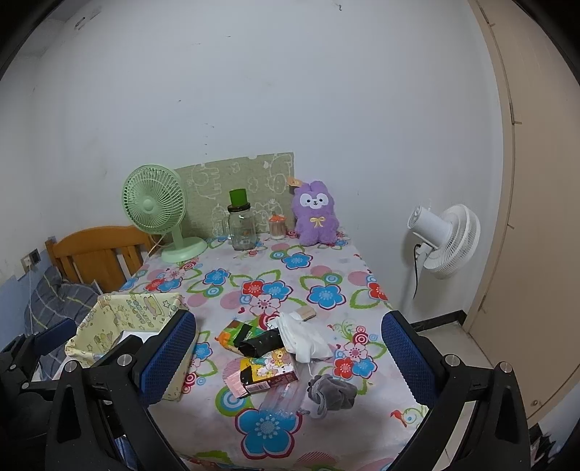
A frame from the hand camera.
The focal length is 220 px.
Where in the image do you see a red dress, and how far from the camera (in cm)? red dress not visible
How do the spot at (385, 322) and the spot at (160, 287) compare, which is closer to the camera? the spot at (385, 322)
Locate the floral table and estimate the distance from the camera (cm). (308, 290), 48.3 centimetres
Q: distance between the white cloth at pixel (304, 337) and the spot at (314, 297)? 16.9 centimetres
